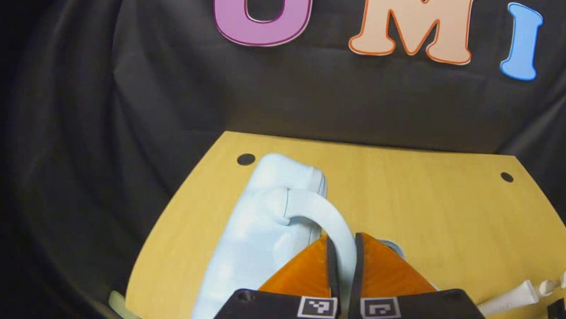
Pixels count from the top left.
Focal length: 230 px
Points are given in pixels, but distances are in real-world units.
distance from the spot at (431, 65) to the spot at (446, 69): 48 millimetres
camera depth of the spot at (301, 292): 82 millimetres
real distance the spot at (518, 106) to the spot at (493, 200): 380 millimetres
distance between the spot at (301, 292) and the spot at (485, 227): 565 millimetres
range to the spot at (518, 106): 420 millimetres
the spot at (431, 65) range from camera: 442 millimetres
